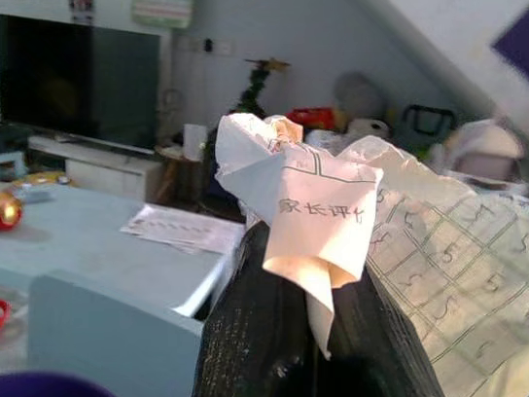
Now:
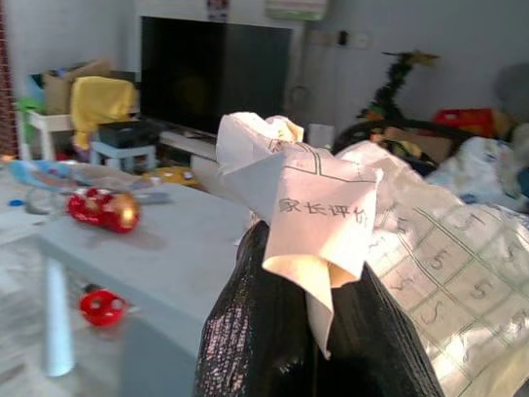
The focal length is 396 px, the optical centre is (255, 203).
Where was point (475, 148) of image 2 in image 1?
[314, 138]
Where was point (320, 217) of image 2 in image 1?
moved
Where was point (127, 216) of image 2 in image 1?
[10, 213]
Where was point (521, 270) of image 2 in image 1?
moved
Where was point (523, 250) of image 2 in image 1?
moved
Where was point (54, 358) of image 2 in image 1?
out of view
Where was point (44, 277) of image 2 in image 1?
out of view
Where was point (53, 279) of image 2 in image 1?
out of view
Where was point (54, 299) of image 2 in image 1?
out of view
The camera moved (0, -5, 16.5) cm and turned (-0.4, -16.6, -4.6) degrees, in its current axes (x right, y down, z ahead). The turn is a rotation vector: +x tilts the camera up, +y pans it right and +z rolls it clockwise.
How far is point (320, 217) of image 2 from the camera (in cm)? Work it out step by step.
Match in image 1: it moved, so can't triangulate
Depth ≈ 6.7 cm
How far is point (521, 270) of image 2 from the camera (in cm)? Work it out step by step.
Match in image 1: it moved, so can't triangulate
Depth ≈ 11.0 cm
